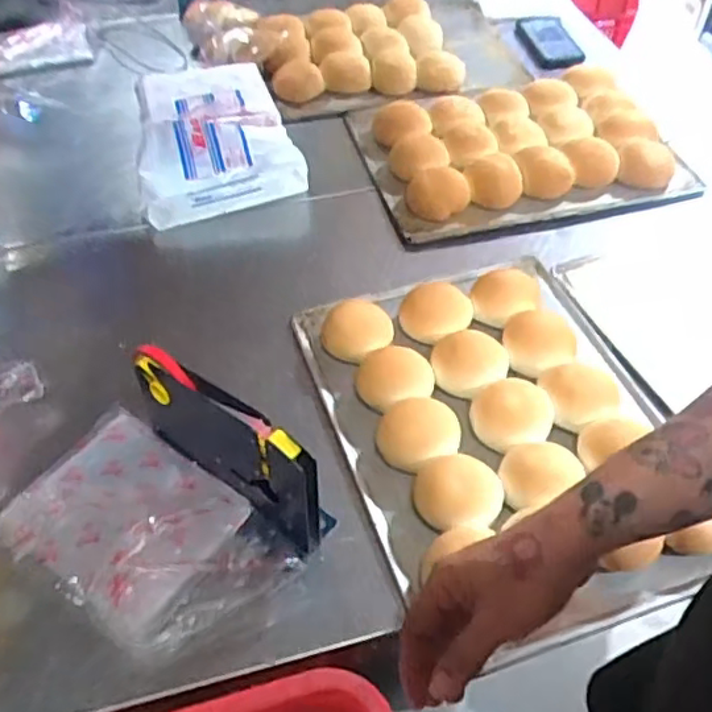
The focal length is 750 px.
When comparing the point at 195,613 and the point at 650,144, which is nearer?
the point at 195,613

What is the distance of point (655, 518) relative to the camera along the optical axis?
45.5 cm

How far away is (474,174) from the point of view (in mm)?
1034

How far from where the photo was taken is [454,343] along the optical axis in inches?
32.00

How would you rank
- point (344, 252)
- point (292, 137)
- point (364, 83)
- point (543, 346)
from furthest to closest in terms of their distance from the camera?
point (364, 83), point (292, 137), point (344, 252), point (543, 346)

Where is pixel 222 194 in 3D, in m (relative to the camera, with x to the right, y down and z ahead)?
(-0.181, -0.219, 1.015)

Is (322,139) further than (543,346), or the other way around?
(322,139)

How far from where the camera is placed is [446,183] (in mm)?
1036

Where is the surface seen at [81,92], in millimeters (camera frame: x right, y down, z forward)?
(-501, -480, 1365)

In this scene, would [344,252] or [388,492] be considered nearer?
[388,492]

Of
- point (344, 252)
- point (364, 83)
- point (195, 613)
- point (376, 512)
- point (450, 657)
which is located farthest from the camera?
point (364, 83)

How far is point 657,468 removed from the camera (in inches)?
17.56

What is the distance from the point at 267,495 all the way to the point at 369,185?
557 millimetres

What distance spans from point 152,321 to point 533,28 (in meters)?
0.941

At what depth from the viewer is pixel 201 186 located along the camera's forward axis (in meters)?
1.032

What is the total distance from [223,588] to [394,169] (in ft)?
2.145

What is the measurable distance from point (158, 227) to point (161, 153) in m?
0.125

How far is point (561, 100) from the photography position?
1159 millimetres

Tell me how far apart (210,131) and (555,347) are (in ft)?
1.904

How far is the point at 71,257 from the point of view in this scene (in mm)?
913

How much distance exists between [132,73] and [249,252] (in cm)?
53.9

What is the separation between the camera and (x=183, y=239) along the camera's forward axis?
3.330 ft

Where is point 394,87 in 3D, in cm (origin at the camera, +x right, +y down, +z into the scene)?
(6.7, -46.4, 129.3)
